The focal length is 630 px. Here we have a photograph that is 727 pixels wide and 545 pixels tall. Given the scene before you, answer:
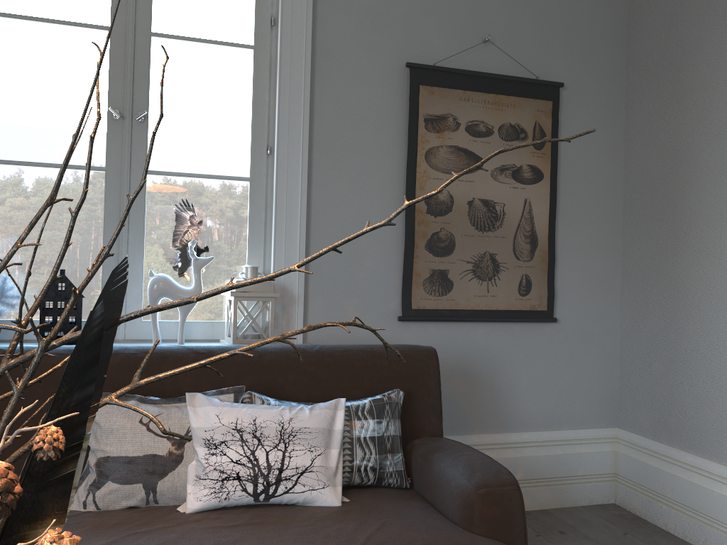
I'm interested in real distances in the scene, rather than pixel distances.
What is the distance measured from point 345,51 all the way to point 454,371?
150 cm

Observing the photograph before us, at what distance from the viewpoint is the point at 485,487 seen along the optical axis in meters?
1.65

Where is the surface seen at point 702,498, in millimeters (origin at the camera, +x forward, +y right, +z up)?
(2549, 1372, -932)

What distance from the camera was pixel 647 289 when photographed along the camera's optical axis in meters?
2.94

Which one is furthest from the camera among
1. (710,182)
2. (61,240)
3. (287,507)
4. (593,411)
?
(593,411)

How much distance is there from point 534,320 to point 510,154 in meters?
0.78

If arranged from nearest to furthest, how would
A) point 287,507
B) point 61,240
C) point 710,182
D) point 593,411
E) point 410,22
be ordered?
1. point 287,507
2. point 61,240
3. point 710,182
4. point 410,22
5. point 593,411

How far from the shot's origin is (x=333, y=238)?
2701mm

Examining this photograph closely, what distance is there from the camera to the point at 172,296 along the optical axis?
2338mm

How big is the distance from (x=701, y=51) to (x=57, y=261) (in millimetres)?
2885

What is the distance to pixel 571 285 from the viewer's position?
3036 millimetres

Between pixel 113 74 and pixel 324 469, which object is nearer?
pixel 324 469

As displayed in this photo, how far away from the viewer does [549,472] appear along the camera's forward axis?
2.95 meters

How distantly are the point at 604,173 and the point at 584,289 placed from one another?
58cm

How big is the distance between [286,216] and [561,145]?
4.55 ft

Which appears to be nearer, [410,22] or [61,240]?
[61,240]

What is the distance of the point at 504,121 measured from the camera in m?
2.89

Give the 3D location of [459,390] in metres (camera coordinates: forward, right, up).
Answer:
(2.87, 0.44, -0.56)

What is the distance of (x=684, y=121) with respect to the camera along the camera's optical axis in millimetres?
2761

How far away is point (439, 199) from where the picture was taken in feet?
9.18

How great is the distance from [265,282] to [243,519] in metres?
1.04

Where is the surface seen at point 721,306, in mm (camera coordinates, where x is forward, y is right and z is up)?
(2540, 1445, -155)

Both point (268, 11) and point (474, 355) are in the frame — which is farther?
point (474, 355)
